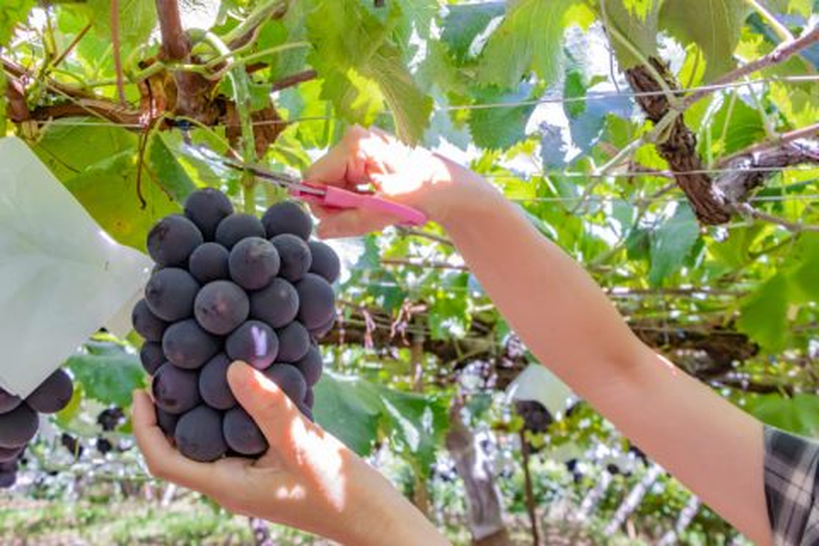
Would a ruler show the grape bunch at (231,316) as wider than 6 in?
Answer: No.
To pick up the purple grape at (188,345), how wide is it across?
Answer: About 1.5 in.
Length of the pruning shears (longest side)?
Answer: About 7.4 in.
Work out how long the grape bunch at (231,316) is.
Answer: About 7.0 in.
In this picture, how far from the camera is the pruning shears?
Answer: About 40.9 in.
